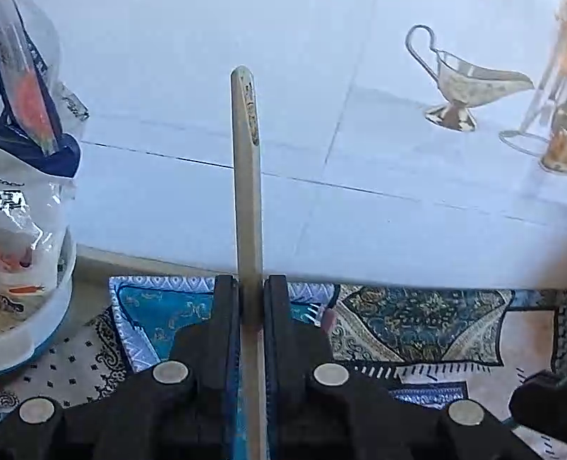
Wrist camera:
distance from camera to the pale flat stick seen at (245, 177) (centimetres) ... 13
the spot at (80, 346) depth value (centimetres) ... 37
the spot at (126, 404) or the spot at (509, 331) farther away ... spot at (509, 331)
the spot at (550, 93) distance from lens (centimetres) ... 34
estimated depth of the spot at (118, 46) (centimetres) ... 30
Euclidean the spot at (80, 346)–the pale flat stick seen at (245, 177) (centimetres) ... 33
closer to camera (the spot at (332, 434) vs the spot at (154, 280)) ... spot at (332, 434)
